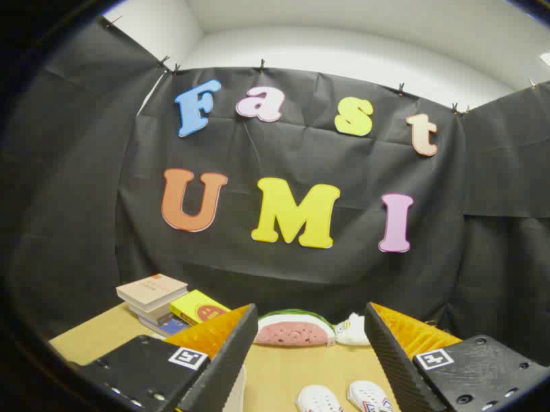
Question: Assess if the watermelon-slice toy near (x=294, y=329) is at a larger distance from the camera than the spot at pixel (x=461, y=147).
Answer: no

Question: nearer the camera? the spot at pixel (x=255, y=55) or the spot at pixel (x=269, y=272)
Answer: the spot at pixel (x=269, y=272)

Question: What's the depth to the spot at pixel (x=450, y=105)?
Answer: 91.7 cm

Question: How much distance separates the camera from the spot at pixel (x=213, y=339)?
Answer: 9.4 cm

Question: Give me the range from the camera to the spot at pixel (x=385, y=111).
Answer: 96.1 cm

